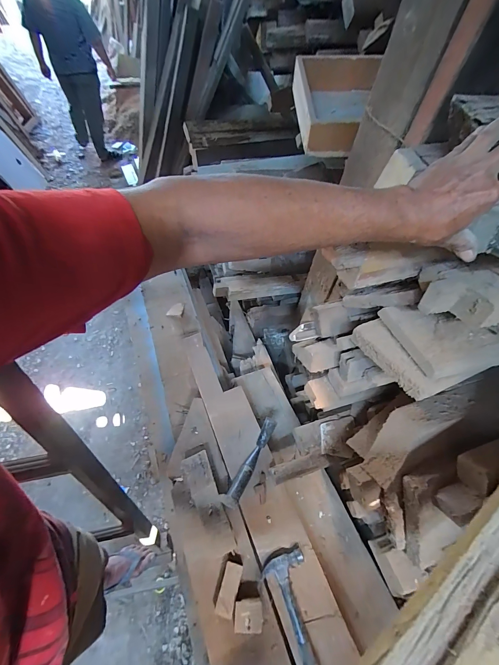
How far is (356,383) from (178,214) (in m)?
0.588

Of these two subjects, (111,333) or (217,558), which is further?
(111,333)

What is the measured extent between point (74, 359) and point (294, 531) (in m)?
2.254

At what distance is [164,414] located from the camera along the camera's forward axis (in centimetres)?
214.3

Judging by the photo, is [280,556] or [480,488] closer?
[480,488]

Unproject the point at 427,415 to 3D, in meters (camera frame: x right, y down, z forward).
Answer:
(0.338, 0.158, 0.562)

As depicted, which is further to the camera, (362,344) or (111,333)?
(111,333)

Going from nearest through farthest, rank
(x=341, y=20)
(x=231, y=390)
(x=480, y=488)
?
(x=480, y=488)
(x=231, y=390)
(x=341, y=20)

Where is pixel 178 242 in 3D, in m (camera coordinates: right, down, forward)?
(-0.062, -0.079, 0.259)

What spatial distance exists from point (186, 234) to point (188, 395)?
77.6cm

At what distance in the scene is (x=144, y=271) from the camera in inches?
9.28

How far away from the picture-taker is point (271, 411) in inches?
36.67

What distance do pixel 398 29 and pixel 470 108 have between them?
10.88 inches

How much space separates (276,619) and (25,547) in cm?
60.1

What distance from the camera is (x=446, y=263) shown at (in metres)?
0.524

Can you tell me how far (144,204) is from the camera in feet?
0.761

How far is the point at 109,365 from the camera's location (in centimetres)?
235.0

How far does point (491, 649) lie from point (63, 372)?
263.0cm

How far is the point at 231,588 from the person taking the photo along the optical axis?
0.626 m

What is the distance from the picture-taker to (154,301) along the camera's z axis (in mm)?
1197

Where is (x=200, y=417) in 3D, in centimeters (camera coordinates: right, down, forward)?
(-14.1, 24.3, 84.2)

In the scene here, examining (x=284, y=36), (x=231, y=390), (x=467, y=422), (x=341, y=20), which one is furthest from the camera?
(x=284, y=36)

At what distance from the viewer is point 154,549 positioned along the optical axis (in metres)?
1.097
